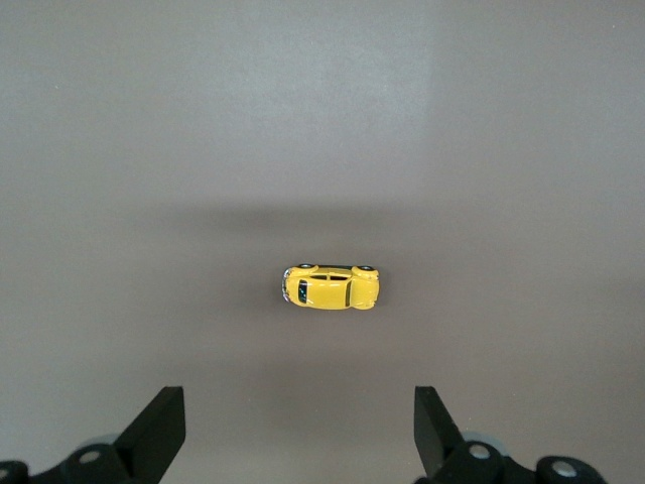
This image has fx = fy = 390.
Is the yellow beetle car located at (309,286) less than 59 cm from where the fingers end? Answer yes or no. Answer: Yes
